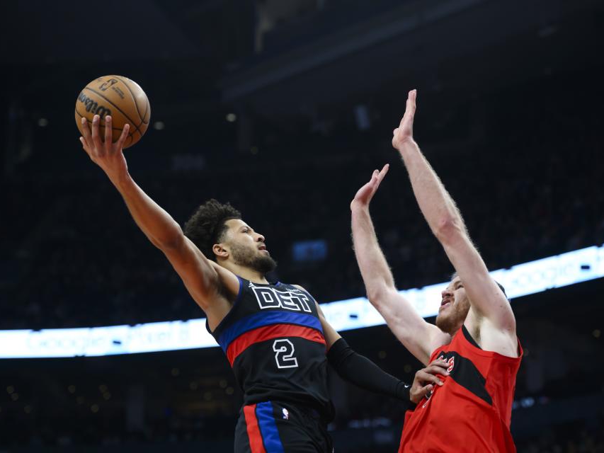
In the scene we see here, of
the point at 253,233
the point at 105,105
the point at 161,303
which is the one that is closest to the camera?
the point at 105,105

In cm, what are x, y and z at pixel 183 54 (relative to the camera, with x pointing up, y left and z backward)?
(585, 403, -2686)

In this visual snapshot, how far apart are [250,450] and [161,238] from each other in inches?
41.9

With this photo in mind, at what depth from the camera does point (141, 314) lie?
73.4 ft

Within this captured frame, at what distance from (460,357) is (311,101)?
21.6 meters

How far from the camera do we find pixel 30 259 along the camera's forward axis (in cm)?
2660

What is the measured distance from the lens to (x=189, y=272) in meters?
3.61

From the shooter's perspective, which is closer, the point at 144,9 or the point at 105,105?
the point at 105,105

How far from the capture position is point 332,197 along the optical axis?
26067 millimetres

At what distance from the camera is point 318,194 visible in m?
26.2

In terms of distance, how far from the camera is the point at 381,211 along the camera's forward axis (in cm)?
2387

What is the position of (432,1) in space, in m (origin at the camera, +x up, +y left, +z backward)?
(5.65, -3.26, -19.64)

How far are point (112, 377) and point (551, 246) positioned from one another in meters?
15.2

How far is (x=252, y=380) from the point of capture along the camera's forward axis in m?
3.77

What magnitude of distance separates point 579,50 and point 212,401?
17.7m

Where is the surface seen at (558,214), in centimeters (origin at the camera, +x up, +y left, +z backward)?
(30, -613, -1871)

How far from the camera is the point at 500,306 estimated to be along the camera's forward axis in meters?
3.64

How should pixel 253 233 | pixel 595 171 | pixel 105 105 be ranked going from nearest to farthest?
pixel 105 105 → pixel 253 233 → pixel 595 171

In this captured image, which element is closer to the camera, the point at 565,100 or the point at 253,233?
the point at 253,233

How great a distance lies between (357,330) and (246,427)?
16205 mm

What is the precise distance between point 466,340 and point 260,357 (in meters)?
0.99

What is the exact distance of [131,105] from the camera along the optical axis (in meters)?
3.69
